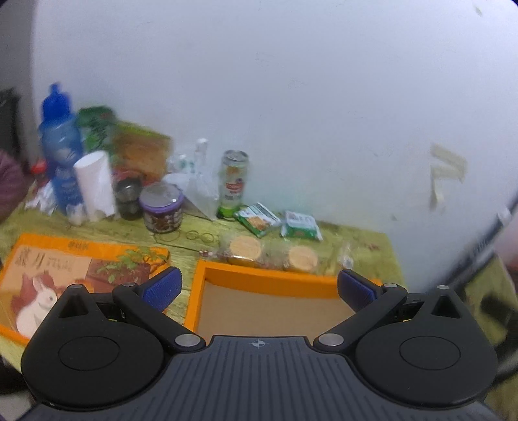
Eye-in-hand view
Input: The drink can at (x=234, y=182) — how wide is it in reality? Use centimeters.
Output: 5.7 centimeters.
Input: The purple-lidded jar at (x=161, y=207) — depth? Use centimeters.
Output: 48.2 centimeters.
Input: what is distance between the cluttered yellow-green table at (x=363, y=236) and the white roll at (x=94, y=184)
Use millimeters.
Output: 714 millimeters.
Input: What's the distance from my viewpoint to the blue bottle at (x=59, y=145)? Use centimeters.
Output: 38.0 centimeters.
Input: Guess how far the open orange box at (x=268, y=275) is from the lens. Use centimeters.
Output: 42.3 centimeters.
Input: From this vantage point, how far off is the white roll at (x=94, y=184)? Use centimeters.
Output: 45.2 centimeters.
